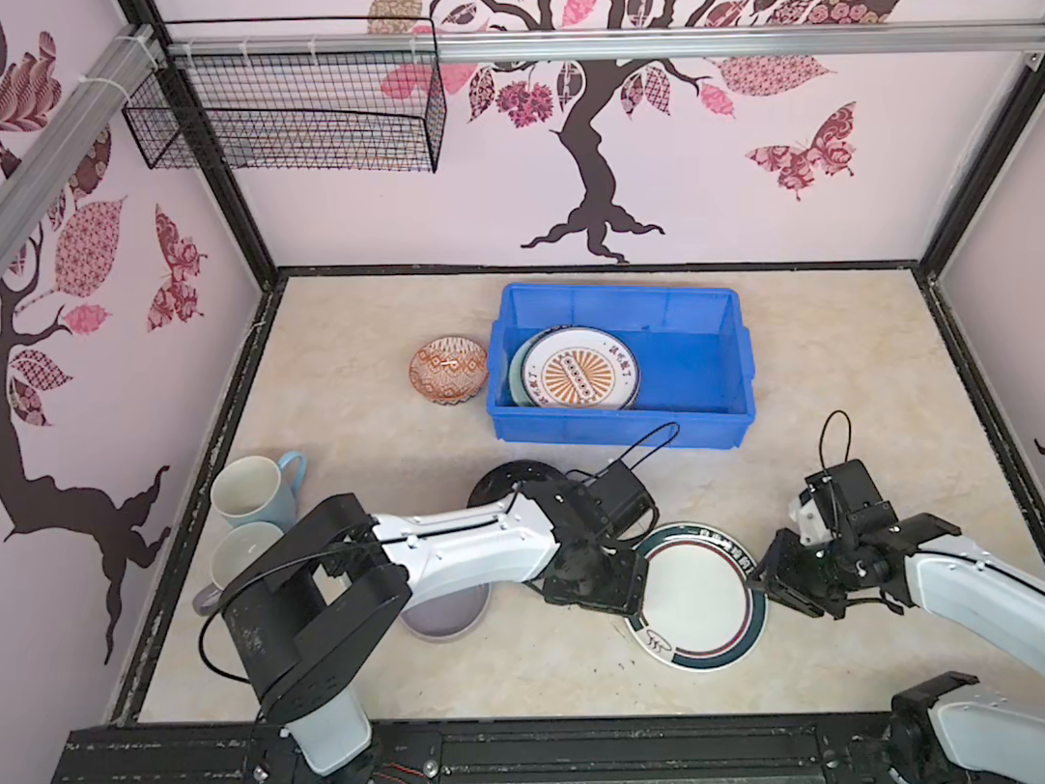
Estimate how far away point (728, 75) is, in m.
1.01
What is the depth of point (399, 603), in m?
0.46
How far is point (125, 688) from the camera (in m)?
0.86
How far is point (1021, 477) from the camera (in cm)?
103.7
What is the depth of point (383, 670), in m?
0.83
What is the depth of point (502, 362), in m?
1.06
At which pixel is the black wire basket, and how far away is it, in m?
(202, 111), 0.994 m
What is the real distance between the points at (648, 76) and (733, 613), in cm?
73.6
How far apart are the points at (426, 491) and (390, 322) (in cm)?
34.4
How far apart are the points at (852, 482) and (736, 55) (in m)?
0.61
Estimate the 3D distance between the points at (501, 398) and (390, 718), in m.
0.42
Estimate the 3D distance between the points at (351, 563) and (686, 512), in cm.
55.0
